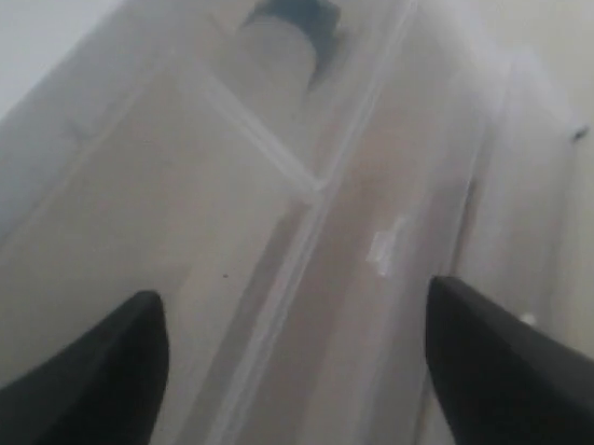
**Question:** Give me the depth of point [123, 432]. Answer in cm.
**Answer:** 9.4 cm

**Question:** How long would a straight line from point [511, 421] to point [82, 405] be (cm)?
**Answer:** 5.8 cm

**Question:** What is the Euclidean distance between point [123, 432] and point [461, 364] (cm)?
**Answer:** 5.8 cm

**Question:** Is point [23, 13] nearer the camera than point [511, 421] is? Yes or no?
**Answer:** no

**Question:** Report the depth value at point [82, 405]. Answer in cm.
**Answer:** 7.7 cm

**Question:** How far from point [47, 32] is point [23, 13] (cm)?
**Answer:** 1.8 cm

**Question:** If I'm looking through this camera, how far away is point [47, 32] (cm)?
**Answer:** 35.4 cm

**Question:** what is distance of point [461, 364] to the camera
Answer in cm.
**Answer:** 8.2 cm

